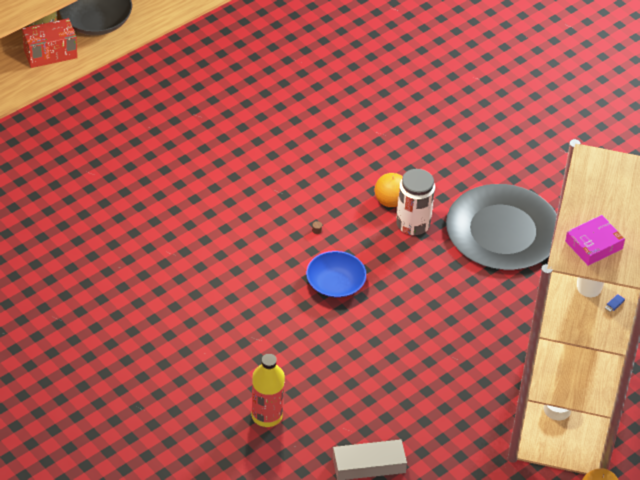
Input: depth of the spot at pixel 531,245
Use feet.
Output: 16.0
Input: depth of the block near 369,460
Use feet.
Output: 14.5
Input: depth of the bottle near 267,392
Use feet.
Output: 14.5
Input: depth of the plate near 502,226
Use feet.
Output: 16.1
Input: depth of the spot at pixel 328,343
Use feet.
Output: 15.3
